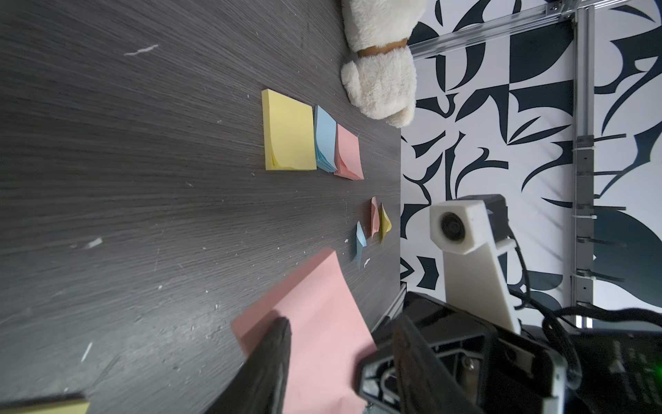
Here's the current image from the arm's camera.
claw alignment to the pink page @ column 311, row 296 (mm): left by 11, then up by 9
TCP approach distance the pink page @ column 311, row 296 (mm): 8
